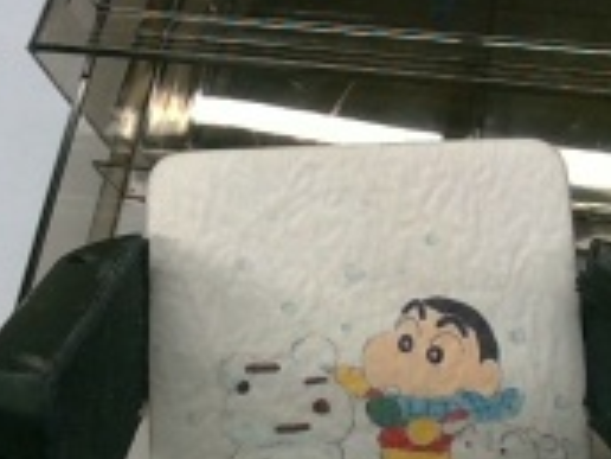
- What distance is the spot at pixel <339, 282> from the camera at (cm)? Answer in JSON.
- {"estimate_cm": 9.9}
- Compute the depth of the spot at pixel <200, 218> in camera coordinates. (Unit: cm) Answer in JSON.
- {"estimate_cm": 10.0}
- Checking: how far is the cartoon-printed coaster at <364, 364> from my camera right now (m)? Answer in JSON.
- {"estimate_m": 0.097}
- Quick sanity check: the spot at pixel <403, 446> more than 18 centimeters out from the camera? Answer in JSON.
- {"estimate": false}
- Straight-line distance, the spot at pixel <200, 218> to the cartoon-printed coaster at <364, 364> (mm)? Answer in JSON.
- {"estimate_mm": 28}
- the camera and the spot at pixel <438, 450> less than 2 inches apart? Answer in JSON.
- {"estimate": false}
